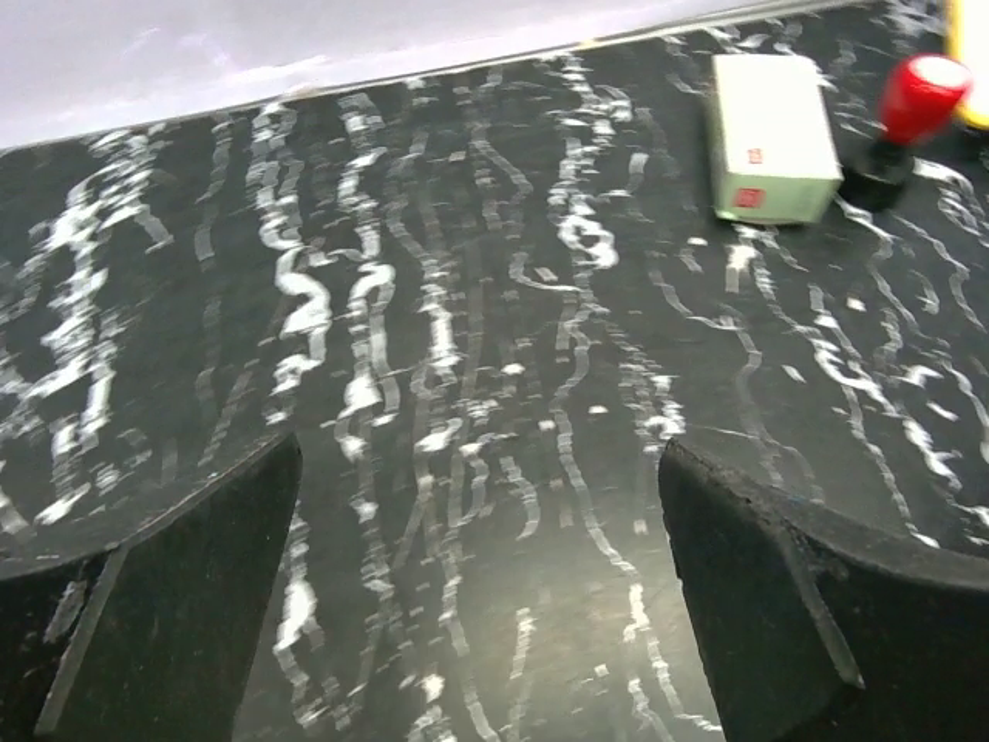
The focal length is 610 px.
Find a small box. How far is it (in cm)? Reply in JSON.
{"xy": [774, 158], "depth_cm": 32.8}
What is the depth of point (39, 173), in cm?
42.2
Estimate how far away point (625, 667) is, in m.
0.247
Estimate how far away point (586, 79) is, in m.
0.430
